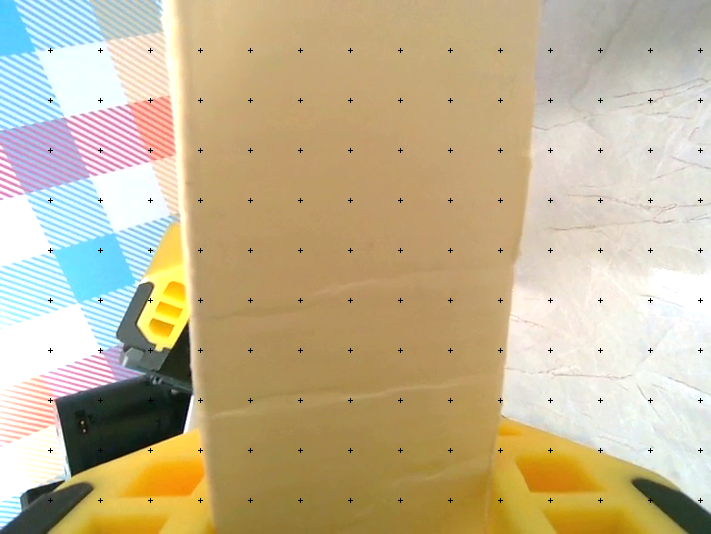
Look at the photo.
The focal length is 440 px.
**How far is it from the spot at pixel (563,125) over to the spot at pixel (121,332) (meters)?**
0.223

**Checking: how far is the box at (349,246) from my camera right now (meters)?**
0.058

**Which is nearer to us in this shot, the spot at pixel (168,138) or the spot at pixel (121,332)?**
spot at pixel (121,332)

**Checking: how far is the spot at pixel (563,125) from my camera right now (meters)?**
0.195

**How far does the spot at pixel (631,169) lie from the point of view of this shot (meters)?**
0.174

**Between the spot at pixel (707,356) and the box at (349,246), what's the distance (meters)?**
0.188

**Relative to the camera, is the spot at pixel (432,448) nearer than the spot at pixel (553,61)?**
Yes.

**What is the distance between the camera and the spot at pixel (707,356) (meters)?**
0.174

